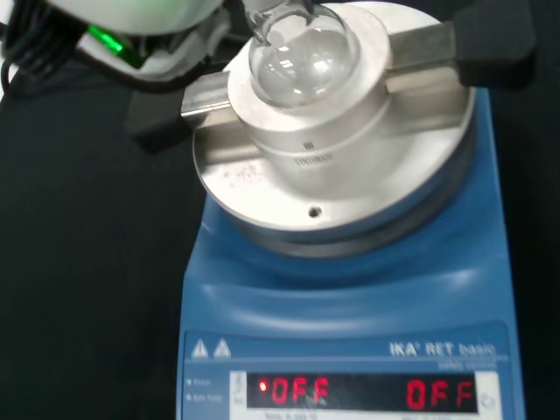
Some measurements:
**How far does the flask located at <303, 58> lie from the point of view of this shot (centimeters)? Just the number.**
21.5

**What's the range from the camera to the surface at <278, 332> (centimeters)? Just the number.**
26.3

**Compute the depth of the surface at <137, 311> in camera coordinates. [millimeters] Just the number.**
353

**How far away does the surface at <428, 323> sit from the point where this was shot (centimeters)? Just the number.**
24.2

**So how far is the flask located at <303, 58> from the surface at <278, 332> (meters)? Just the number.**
0.131

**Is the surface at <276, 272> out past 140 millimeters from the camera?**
Yes.

